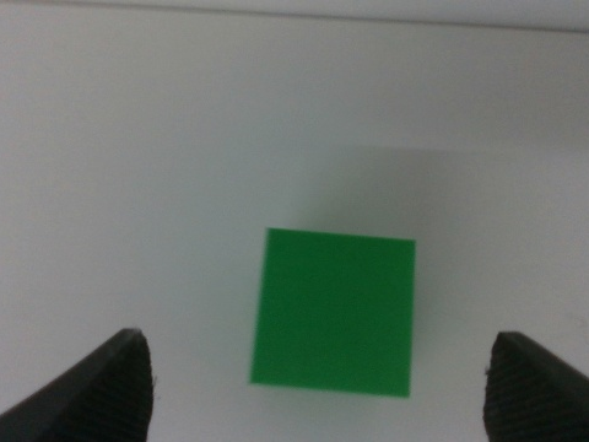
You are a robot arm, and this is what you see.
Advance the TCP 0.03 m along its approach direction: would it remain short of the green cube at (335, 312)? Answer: Yes
